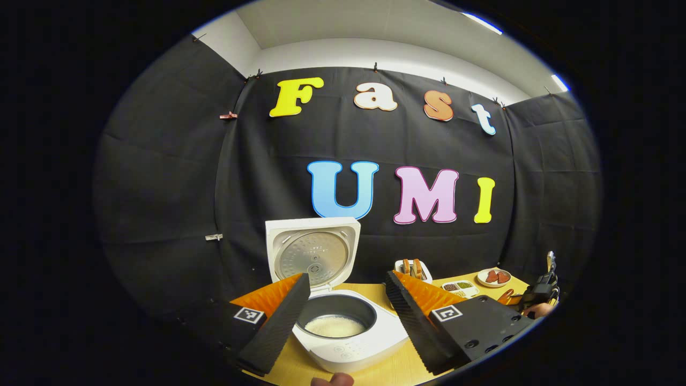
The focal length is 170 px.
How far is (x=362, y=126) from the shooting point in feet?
2.573

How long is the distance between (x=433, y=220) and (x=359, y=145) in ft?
1.801

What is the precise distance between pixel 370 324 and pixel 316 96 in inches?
43.48

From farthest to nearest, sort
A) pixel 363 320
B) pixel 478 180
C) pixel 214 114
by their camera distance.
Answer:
1. pixel 478 180
2. pixel 214 114
3. pixel 363 320

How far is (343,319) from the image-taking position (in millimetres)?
374

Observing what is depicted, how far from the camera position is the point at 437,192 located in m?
0.752

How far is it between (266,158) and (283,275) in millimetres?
649

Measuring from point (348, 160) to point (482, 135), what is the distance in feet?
2.802

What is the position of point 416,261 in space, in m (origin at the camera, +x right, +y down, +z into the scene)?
(0.251, 0.256, 0.509)

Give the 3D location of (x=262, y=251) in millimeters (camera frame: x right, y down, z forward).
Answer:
(-409, 321, 759)

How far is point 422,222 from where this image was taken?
75.5 cm

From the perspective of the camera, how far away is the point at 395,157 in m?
0.773

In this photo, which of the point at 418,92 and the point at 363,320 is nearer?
the point at 363,320

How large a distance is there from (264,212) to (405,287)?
2.583ft

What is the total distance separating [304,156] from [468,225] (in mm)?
943

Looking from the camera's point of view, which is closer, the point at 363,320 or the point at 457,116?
the point at 363,320

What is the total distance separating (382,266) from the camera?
2.470 feet

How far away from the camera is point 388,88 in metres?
0.791

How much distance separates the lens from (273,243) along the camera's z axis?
325 millimetres

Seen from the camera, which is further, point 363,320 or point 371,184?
point 371,184

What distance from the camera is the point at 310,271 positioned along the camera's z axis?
399mm

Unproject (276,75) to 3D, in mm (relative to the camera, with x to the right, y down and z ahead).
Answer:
(-438, -894, 797)

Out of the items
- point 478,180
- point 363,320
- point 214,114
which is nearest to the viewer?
point 363,320
